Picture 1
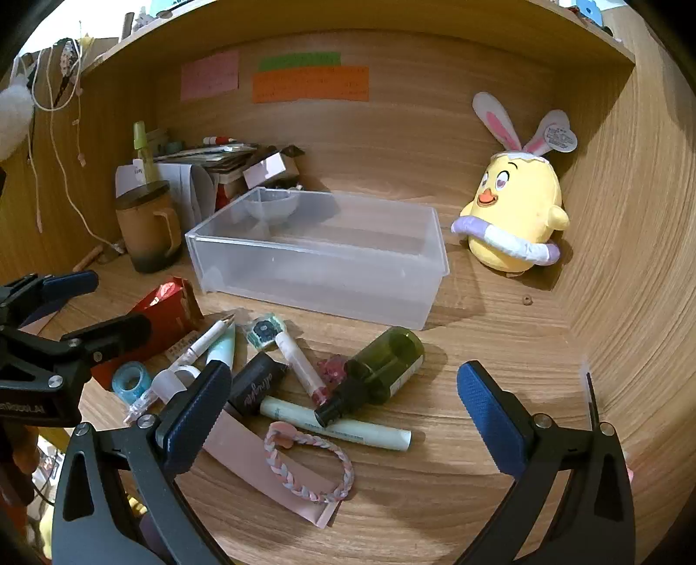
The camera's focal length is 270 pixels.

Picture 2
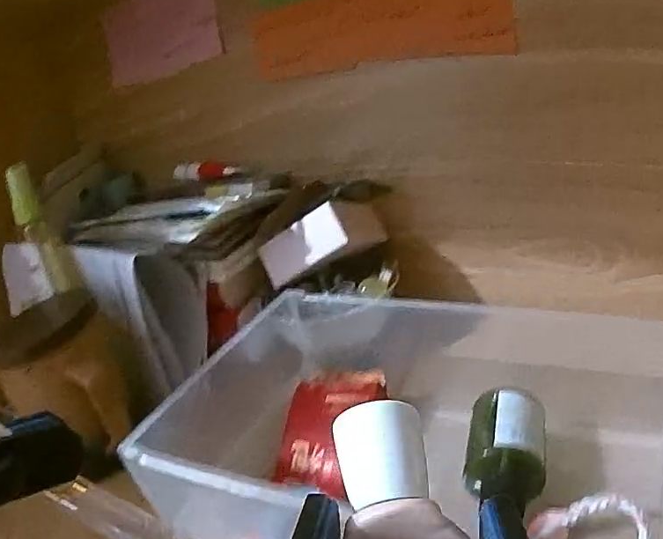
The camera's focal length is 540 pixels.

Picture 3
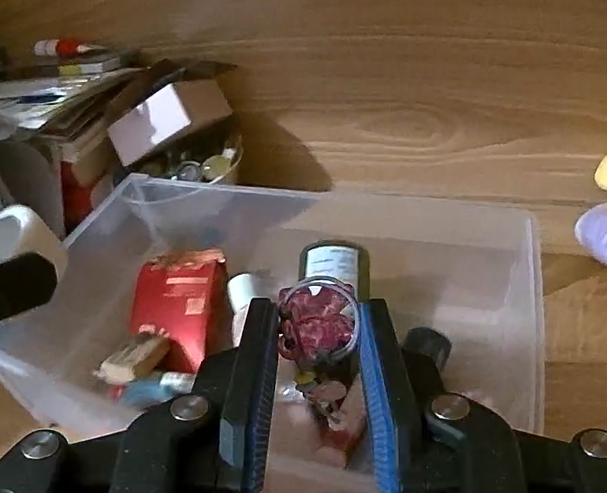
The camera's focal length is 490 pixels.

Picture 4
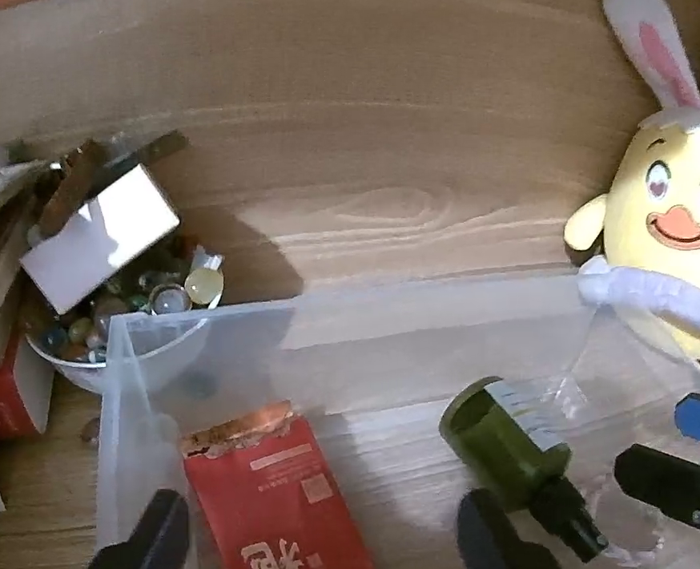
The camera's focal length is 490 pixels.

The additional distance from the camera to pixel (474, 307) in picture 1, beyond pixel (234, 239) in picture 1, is 50 millimeters.
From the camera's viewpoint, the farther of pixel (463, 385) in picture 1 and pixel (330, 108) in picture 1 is pixel (330, 108) in picture 1.
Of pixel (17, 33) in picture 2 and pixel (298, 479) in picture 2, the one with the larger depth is pixel (17, 33) in picture 2.
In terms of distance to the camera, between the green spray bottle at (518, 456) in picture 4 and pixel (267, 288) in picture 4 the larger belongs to pixel (267, 288) in picture 4.
